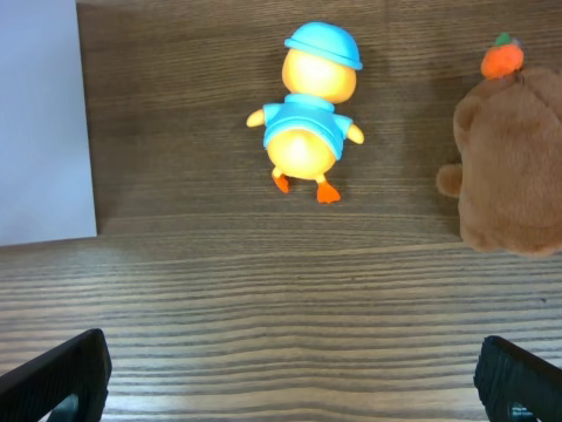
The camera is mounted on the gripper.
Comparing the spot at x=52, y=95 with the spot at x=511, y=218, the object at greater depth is the spot at x=52, y=95.
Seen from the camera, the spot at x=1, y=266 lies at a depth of 31.9 cm.
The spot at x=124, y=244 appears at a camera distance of 30.4 cm.
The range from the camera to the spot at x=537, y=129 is 18.8 cm.
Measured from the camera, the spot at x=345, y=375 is 27.8 cm away.
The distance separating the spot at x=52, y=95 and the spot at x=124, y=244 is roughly 11.8 cm.
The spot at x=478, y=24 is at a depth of 26.8 cm.
